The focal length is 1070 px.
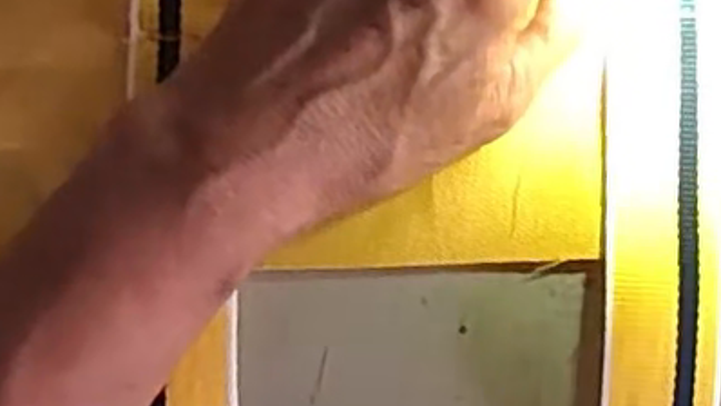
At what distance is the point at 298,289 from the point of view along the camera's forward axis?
1.013 ft

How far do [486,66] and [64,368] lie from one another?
0.127 m

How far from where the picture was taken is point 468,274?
305 mm

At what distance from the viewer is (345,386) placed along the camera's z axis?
309 mm

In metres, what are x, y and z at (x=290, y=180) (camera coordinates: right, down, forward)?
(-0.017, -0.005, 0.270)

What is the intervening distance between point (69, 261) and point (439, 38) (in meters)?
0.105

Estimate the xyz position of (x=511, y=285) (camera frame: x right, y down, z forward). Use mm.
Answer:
(44, 24, 304)

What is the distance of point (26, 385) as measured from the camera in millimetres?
264

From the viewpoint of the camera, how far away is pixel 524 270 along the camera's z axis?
30.3 cm

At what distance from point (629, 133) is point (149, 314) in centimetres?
14.0

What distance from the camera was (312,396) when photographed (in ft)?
1.014

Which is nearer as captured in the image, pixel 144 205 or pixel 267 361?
pixel 144 205

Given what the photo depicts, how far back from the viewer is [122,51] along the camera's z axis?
0.319 metres

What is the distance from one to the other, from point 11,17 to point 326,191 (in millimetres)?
114

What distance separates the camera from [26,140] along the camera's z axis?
0.322 meters

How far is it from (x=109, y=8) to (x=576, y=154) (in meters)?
0.140

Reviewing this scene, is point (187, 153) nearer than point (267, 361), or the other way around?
point (187, 153)

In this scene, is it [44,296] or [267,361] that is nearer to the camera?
[44,296]

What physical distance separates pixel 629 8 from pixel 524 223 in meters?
0.069

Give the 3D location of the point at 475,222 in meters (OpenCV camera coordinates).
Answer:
(0.033, 0.005, 0.304)

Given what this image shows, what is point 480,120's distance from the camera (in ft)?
0.916
